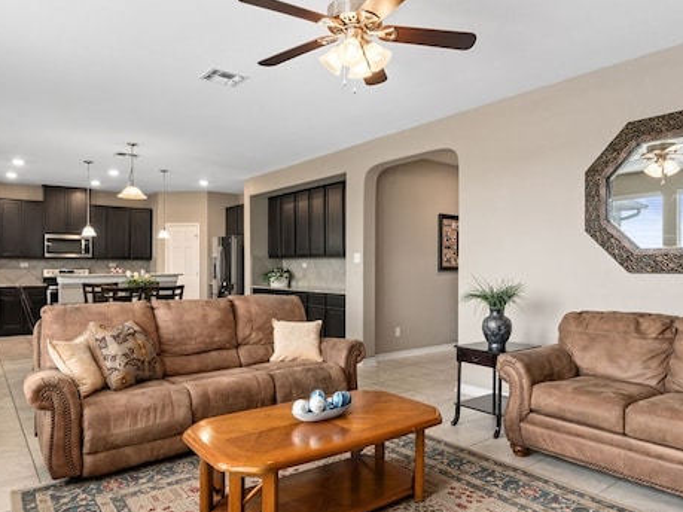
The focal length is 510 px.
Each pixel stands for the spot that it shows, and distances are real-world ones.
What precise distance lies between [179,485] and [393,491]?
1.22 meters

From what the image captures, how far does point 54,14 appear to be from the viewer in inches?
124

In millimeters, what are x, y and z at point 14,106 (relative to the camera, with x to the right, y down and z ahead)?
(-3083, -1406, 4981)

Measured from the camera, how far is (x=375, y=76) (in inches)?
123

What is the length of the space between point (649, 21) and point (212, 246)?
8.77 metres

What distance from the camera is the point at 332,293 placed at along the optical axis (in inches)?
272

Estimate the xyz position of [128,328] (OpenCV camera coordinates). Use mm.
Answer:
(-1466, 502, 3560)

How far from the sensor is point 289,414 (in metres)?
2.67

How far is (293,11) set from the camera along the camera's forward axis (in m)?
2.38

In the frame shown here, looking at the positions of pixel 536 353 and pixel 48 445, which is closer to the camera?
pixel 48 445

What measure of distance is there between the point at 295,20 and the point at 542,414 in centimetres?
290

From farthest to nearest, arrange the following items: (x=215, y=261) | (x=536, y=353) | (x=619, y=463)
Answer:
(x=215, y=261) → (x=536, y=353) → (x=619, y=463)

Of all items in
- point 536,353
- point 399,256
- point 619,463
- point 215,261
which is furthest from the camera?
point 215,261

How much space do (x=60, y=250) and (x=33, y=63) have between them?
6.88 metres

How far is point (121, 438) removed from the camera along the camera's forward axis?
9.83 feet

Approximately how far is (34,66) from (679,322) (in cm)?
493

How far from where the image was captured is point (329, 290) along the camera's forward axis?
7.62 meters

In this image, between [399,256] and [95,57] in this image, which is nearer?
[95,57]

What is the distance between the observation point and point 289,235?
8.08 m

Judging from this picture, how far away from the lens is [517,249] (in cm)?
442

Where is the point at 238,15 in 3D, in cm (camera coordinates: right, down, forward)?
(-62, -145, 316)

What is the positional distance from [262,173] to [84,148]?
255 centimetres
